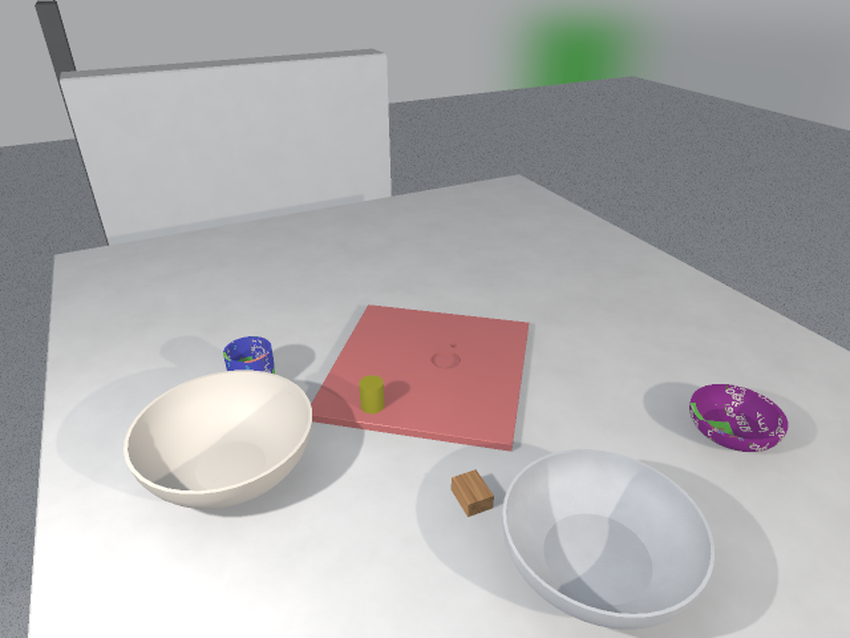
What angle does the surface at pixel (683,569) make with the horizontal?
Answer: About 39 deg
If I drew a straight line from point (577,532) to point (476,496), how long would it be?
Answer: About 8.2cm
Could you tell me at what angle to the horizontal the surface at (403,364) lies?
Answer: About 0 deg
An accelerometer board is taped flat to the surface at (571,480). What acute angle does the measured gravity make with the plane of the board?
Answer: About 43 deg
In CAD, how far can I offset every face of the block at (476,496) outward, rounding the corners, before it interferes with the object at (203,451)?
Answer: About 12.2cm
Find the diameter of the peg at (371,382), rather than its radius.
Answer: About 2.3cm
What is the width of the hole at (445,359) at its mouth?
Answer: About 3.2cm
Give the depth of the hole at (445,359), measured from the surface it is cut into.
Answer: About 0.4cm
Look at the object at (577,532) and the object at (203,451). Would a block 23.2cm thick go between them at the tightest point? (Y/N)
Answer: N
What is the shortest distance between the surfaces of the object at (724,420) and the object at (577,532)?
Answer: About 9.8cm
